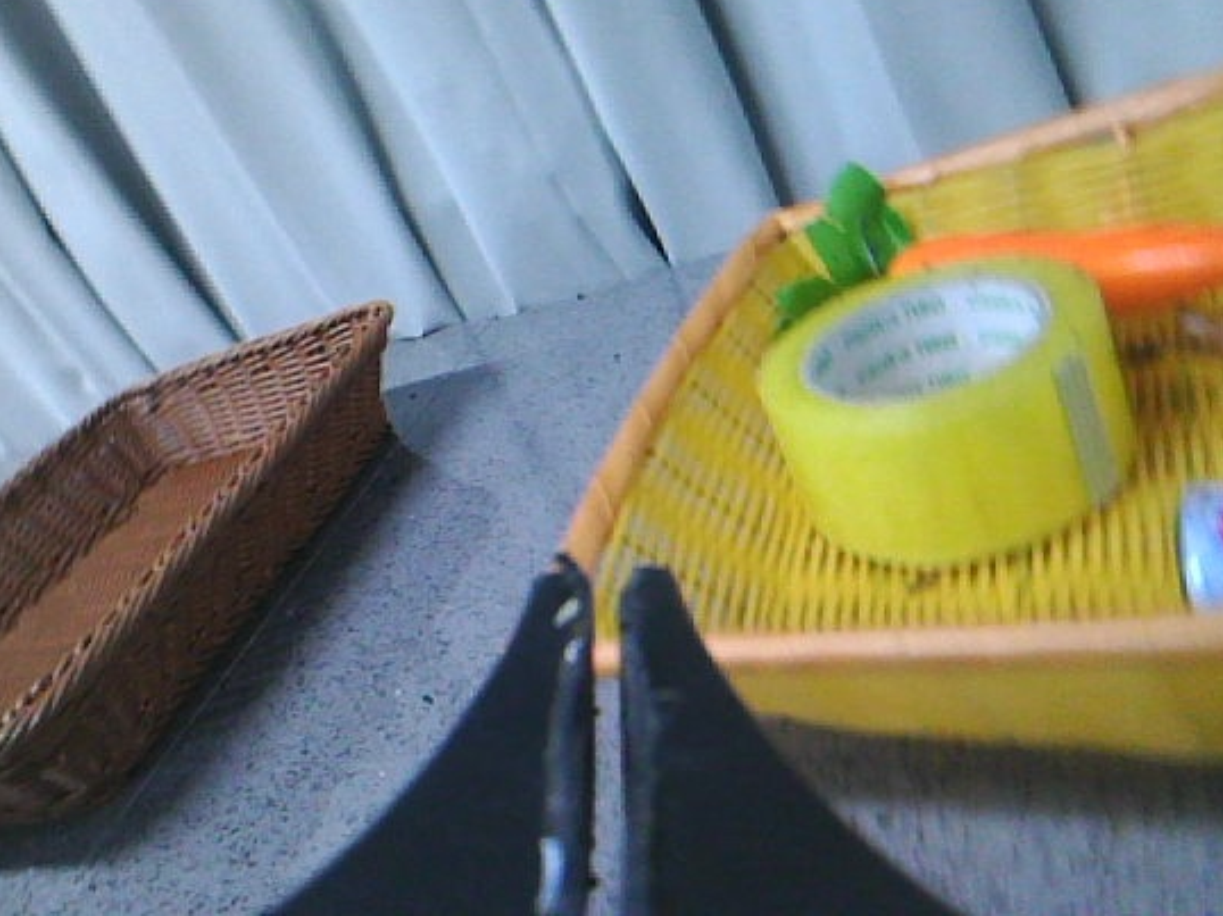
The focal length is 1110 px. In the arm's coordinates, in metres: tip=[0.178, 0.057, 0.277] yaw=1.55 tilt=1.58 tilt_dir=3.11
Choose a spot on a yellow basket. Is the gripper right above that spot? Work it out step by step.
Yellow basket: at (1065, 642)
Where the gripper would land: below the image
Offset right in the image ~ 0.057 m
Offset up in the image ~ 0.082 m
Image right, in the arm's axes = (cos(yaw), sin(yaw)) = (cos(1.55), sin(1.55)) = (0.021, 1.000)
Image up, in the arm's axes = (-sin(yaw), cos(yaw)) = (-1.000, 0.021)
Move = offset right * image right + offset up * image up = 0.057 * (0.021, 1.000) + 0.082 * (-1.000, 0.021) = (-0.081, 0.059) m
Goal = tip + move = (0.178, 0.057) + (-0.081, 0.059) = (0.097, 0.116) m
Length of the move = sqrt((-0.081)**2 + 0.059**2) = 0.100 m
Lined up (within 0.02 m)? 0.100 >= 0.02, so no
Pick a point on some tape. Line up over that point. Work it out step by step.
Tape: at (949, 403)
Where the gripper would land: below the image
Offset right in the image ~ 0.071 m
Offset up in the image ~ 0.201 m
Image right, in the arm's axes = (cos(yaw), sin(yaw)) = (cos(1.55), sin(1.55)) = (0.021, 1.000)
Image up, in the arm's axes = (-sin(yaw), cos(yaw)) = (-1.000, 0.021)
Move = offset right * image right + offset up * image up = 0.071 * (0.021, 1.000) + 0.201 * (-1.000, 0.021) = (-0.200, 0.075) m
Goal = tip + move = (0.178, 0.057) + (-0.200, 0.075) = (-0.022, 0.132) m
Length of the move = sqrt((-0.200)**2 + 0.075**2) = 0.214 m
Already lined up (within 0.02 m)? 0.214 >= 0.02, so no
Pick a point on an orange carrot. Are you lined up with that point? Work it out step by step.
Orange carrot: at (1155, 267)
Where the gripper would land: below the image
Offset right in the image ~ 0.156 m
Offset up in the image ~ 0.252 m
Image right, in the arm's axes = (cos(yaw), sin(yaw)) = (cos(1.55), sin(1.55)) = (0.021, 1.000)
Image up, in the arm's axes = (-sin(yaw), cos(yaw)) = (-1.000, 0.021)
Move = offset right * image right + offset up * image up = 0.156 * (0.021, 1.000) + 0.252 * (-1.000, 0.021) = (-0.249, 0.161) m
Goal = tip + move = (0.178, 0.057) + (-0.249, 0.161) = (-0.071, 0.218) m
Length of the move = sqrt((-0.249)**2 + 0.161**2) = 0.297 m
Lined up (within 0.02 m)? 0.297 >= 0.02, so no
